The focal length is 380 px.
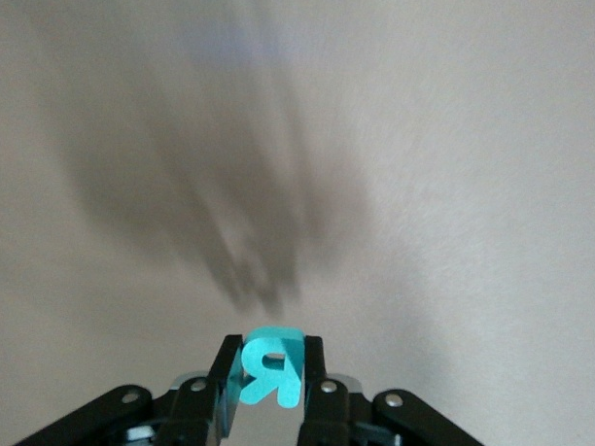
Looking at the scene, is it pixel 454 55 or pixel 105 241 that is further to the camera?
pixel 105 241

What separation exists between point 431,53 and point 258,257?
12.0 centimetres

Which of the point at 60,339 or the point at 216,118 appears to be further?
the point at 60,339

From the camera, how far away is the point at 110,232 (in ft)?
0.629

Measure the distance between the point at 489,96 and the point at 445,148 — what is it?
0.027 meters

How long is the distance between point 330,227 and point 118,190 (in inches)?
4.14

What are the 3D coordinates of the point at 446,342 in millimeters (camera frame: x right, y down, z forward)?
(80, 64, 200)

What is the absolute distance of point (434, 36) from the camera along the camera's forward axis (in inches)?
5.97

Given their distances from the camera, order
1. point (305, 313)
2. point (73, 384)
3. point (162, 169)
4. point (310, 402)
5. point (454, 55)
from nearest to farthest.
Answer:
point (310, 402) → point (454, 55) → point (162, 169) → point (305, 313) → point (73, 384)

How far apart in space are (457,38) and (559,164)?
7.2cm

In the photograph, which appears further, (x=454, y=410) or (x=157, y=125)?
(x=454, y=410)

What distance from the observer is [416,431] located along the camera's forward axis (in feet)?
0.313

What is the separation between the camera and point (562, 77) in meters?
0.153

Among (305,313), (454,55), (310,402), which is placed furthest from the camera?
(305,313)

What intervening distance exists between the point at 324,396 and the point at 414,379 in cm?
11.8

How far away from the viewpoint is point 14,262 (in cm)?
20.2

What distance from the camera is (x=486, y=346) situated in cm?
19.9

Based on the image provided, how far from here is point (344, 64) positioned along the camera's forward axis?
0.158 m

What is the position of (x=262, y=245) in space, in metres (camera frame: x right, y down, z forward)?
(-0.017, 0.011, 0.189)

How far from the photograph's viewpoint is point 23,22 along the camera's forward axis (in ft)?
0.527

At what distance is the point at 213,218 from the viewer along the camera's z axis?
18.5cm

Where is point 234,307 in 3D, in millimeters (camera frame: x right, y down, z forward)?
(-34, 46, 202)

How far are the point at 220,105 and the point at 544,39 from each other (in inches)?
5.31
